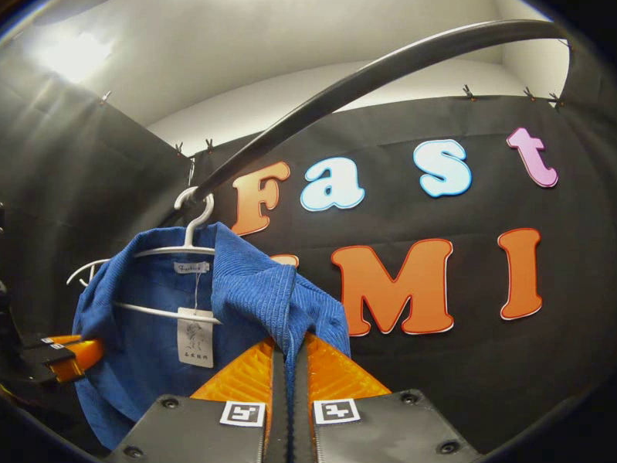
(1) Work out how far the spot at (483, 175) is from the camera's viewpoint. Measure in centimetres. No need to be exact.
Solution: ~67 cm
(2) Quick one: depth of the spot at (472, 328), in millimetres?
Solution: ~529 mm
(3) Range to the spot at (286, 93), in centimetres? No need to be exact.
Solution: ~163 cm
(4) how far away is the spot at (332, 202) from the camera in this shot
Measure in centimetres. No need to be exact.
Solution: ~87 cm
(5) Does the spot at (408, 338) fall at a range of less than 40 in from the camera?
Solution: yes
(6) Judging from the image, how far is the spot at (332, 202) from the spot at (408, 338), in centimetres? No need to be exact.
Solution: ~57 cm
